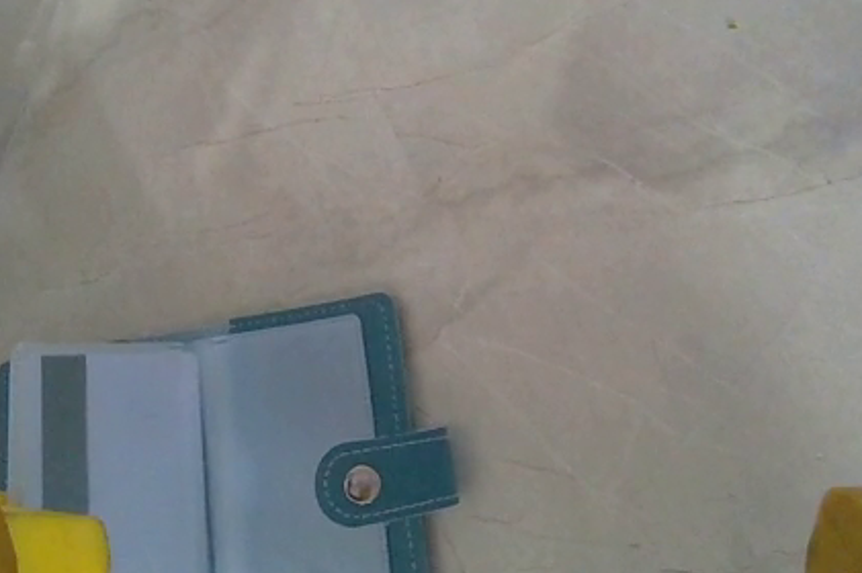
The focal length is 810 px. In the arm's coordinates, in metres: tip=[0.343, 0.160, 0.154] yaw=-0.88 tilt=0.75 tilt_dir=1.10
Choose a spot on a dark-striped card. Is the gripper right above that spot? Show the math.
Dark-striped card: pixel (89, 498)
Going straight down, the gripper lands at: (584, 466)
Offset right in the image ≈ -0.151 m
Offset up in the image ≈ -0.011 m
Image right, in the arm's axes = (cos(yaw), sin(yaw)) = (cos(-0.88), sin(-0.88)) = (0.637, -0.771)
Image up, in the arm's axes = (-sin(yaw), cos(yaw)) = (0.771, 0.637)
Move = offset right × image right + offset up × image up = -0.151 × (0.637, -0.771) + (-0.011) × (0.771, 0.637) = (-0.105, 0.109) m
New position = tip + move = (0.343, 0.160) + (-0.105, 0.109) = (0.238, 0.269) m
Distance to move = √((-0.105)² + 0.109²) = 0.151 m
Lined up (within 0.02 m)? 0.151 ≥ 0.02, so no
